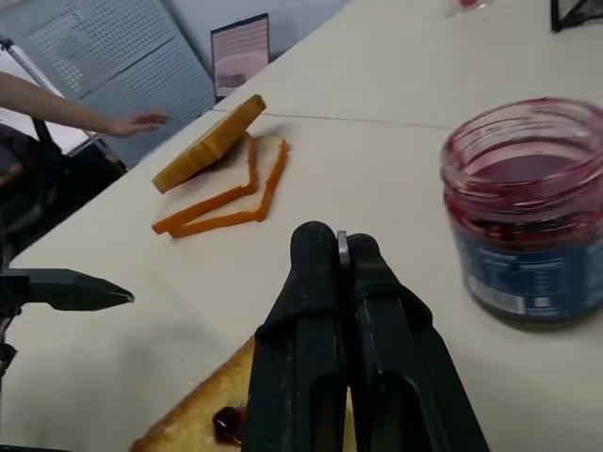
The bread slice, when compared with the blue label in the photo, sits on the left.
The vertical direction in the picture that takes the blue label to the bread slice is up.
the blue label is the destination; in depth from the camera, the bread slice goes closer
